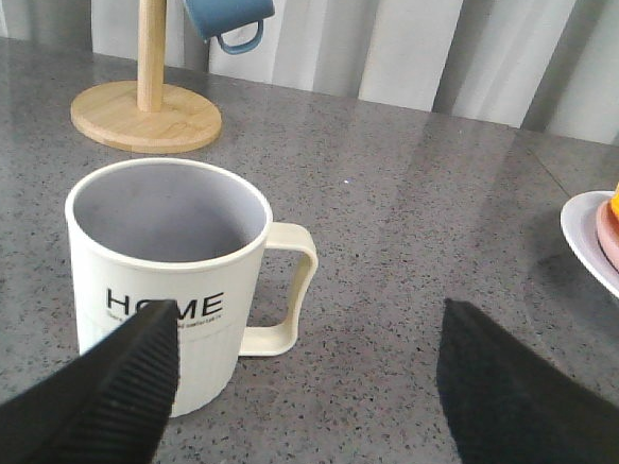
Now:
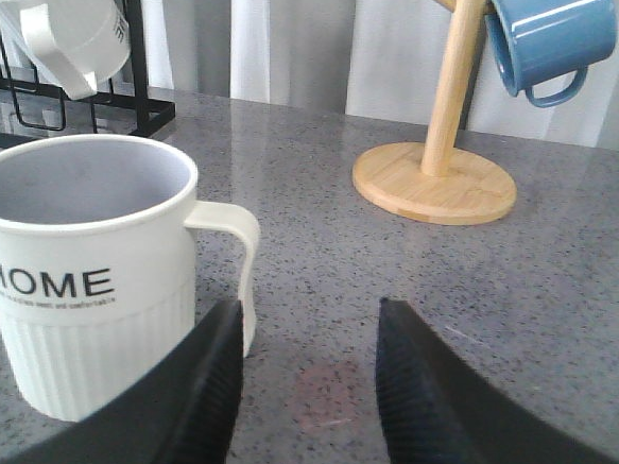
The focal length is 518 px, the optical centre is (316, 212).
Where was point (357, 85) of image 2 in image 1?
[98, 23]
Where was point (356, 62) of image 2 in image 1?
[94, 0]
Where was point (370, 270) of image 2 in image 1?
[57, 191]
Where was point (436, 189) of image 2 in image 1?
[145, 123]
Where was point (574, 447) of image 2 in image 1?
on the gripper
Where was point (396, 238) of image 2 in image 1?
[95, 164]
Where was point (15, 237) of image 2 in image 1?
out of view
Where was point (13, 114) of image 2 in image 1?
out of view
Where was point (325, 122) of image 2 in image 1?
[64, 58]
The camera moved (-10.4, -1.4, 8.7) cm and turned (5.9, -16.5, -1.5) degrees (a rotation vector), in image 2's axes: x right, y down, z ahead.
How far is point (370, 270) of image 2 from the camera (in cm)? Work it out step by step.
Match in image 1: (57, 191)
Lens distortion: small
With the camera's turn undone = (57, 191) rotated by (-5.9, 16.5, 1.5) degrees = (224, 240)
Parallax in x = 224 - 370 = -146 px
Pixels from centre = 224 - 316 = -92 px
Depth = (focal length * move right - pixels from centre * move ahead) / parallax = (518 * (-10.4) - (-92) * 8.7) / (-146) = (-5387.2 - (-800.4)) / (-146) = -4586.8 / (-146) = 31.4 cm
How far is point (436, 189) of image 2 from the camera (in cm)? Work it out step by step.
Match in image 1: (145, 123)
Lens distortion: small
With the camera's turn undone = (145, 123) rotated by (-5.9, 16.5, 1.5) degrees = (303, 178)
Parallax in x = 303 - 436 = -133 px
Pixels from centre = 303 - 316 = -13 px
Depth = (focal length * move right - pixels from centre * move ahead) / parallax = (518 * (-10.4) - (-13) * 8.7) / (-133) = (-5387.2 - (-113.1)) / (-133) = -5274.1 / (-133) = 39.7 cm
